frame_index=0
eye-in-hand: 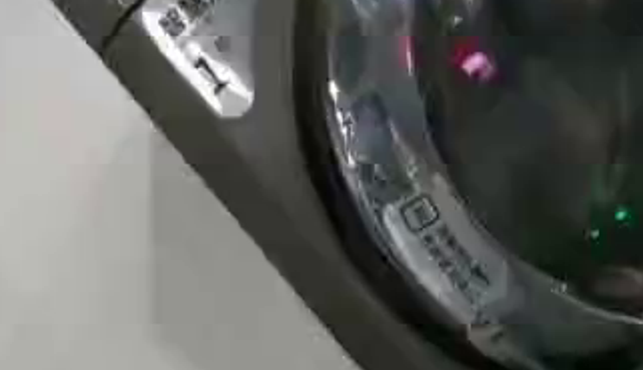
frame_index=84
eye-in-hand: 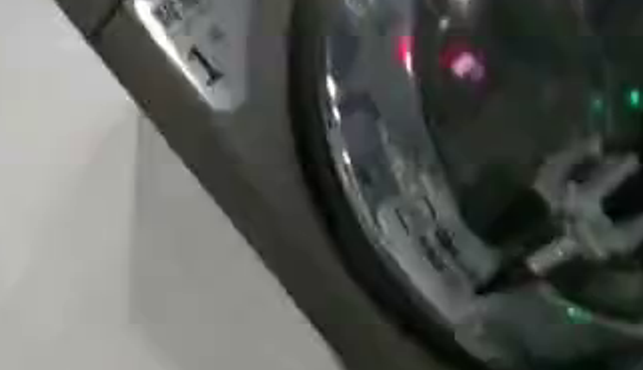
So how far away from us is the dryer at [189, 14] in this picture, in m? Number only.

0.54

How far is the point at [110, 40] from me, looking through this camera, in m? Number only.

0.55

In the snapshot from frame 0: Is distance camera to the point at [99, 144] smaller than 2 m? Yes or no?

Yes

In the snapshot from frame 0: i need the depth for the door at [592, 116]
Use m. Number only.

0.64

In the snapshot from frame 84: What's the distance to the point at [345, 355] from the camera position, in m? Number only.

0.57

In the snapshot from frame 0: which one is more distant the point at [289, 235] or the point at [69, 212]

point at [69, 212]

